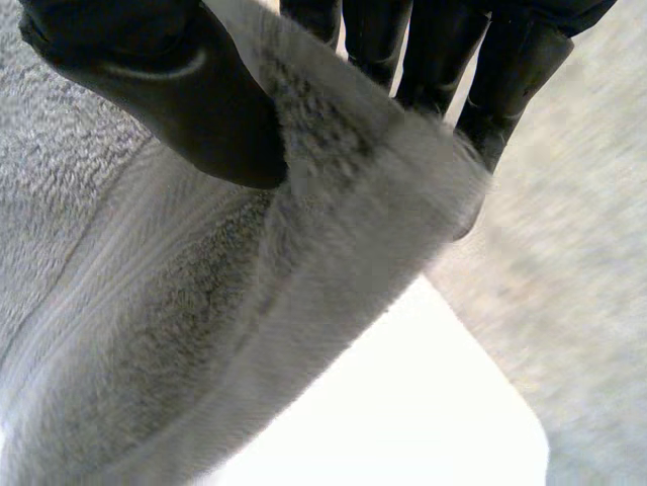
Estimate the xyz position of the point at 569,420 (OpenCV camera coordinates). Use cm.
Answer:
(41.8, 30.3, 66.0)

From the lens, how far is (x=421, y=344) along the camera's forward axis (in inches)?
24.53

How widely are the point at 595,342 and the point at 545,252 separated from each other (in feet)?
0.520

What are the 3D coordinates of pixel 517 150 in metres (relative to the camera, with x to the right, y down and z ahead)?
(0.316, -0.143, 0.635)

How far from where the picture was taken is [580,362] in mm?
636

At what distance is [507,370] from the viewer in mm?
702

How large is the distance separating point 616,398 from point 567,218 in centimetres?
29.3

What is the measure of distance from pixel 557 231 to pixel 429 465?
0.401m

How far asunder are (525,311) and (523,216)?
6.37 inches

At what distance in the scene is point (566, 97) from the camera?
0.587 metres

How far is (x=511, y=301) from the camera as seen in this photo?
0.680 meters

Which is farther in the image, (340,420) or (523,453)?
(523,453)

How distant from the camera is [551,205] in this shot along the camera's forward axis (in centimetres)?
62.2

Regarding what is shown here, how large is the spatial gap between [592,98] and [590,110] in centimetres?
1.7

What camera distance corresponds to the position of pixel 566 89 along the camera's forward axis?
1.919 ft

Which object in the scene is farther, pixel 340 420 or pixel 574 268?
pixel 574 268

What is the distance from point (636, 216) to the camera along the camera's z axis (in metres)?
0.564

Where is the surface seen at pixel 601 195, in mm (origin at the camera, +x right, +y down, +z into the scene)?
(416, -65, 584)

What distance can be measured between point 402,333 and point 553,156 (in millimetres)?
358

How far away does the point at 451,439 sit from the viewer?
52.8cm
